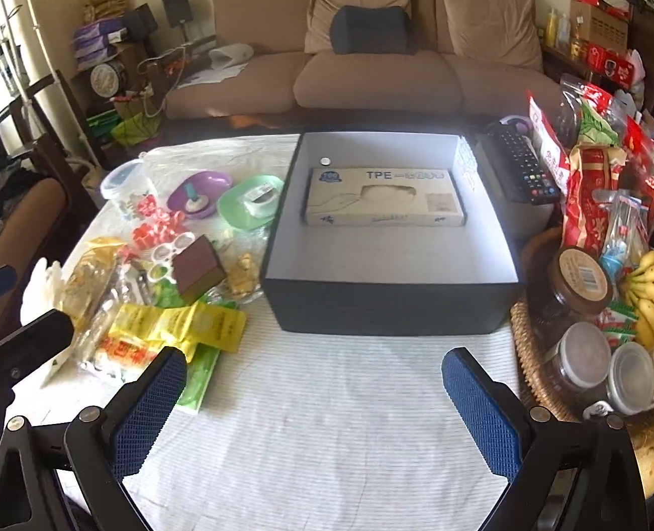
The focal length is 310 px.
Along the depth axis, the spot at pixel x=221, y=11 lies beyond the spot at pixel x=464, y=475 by 934 mm.
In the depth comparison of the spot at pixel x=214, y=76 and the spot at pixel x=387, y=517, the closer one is the spot at pixel x=387, y=517.
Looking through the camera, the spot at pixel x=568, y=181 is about 313 mm away.
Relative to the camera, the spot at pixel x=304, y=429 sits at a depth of 313 mm.
